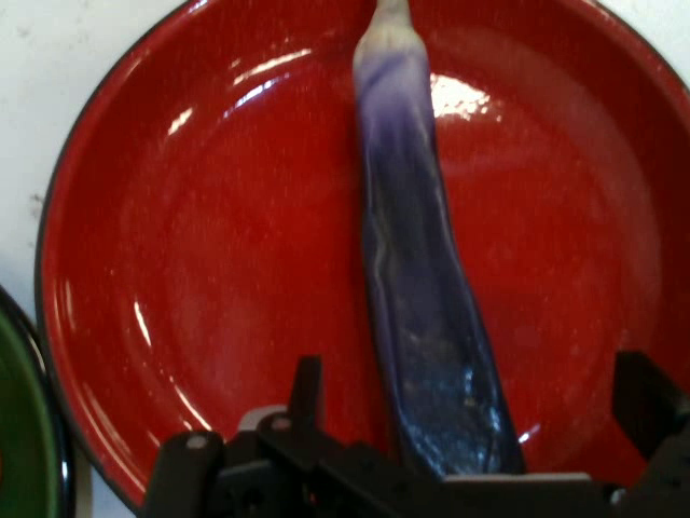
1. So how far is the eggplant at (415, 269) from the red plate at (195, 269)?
Roughly 8.9 centimeters
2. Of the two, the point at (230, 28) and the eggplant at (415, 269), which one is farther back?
The point at (230, 28)
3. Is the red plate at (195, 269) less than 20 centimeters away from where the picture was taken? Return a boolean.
False
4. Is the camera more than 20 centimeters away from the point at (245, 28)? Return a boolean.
True
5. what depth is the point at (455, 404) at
Roughly 21.2 centimeters
